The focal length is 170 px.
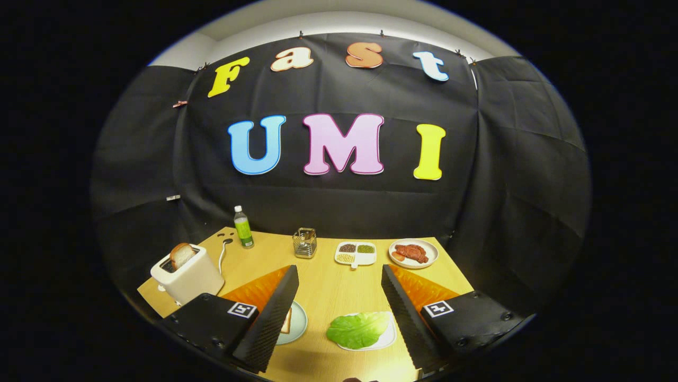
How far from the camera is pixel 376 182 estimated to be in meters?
0.791

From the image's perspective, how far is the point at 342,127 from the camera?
0.725 m

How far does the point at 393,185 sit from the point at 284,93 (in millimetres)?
763

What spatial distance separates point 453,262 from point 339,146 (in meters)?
0.733

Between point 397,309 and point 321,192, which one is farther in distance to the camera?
point 321,192

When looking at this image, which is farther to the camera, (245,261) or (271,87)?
(271,87)

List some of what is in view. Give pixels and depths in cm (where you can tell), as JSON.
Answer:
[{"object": "white tray", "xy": [391, 337]}, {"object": "white toaster", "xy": [187, 275]}, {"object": "small wire holder", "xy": [305, 242]}, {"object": "green-labelled plastic bottle", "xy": [243, 226], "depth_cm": 65.0}, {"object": "light wooden table", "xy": [328, 286], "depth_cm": 47.3}, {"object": "pale round plate", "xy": [298, 322], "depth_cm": 30.9}]

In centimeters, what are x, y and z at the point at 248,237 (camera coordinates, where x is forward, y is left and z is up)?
(67.5, 42.5, -20.1)

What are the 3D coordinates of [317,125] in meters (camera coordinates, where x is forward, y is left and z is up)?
(0.719, 0.120, 0.377)

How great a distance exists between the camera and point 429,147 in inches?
29.38

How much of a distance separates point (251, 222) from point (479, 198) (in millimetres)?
1296

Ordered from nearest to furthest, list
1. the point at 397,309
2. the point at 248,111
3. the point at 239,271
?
1. the point at 397,309
2. the point at 239,271
3. the point at 248,111

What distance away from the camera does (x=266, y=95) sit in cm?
68.0

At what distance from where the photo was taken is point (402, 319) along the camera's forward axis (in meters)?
0.075

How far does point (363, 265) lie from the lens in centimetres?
58.6

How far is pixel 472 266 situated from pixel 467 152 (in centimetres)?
77.1

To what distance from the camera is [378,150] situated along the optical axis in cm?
75.2

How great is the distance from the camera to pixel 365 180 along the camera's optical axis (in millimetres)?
789
